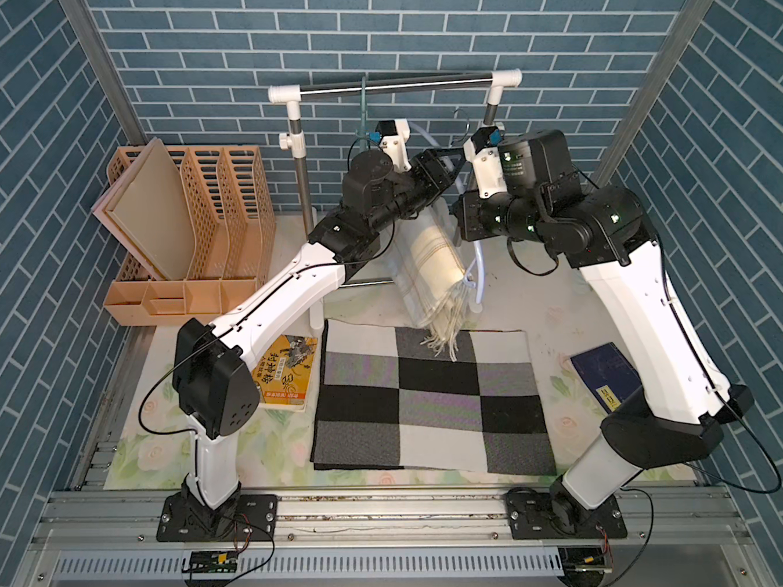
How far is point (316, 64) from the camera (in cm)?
93.0
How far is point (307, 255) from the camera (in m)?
0.562
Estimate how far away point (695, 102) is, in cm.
85.7
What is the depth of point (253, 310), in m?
0.507
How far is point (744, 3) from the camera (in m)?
0.749
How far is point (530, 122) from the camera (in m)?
1.047
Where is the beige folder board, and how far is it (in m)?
(148, 203), 0.949 m
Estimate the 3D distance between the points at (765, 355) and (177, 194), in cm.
116.3
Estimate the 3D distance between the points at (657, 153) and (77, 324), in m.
1.288
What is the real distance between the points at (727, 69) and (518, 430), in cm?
77.9
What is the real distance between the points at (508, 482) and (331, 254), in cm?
58.1
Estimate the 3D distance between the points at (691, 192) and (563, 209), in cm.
60.0
